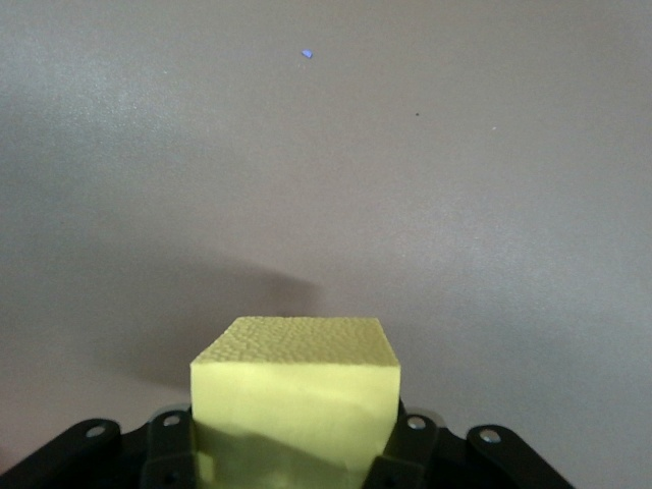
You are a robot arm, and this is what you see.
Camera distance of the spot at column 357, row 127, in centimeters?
approx. 21.1 cm
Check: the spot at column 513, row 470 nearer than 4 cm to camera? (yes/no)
no
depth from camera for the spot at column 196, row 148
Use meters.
approx. 0.205 m
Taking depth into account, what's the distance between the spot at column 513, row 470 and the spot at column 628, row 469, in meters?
approx. 0.227 m
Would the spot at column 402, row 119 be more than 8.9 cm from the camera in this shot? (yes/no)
yes
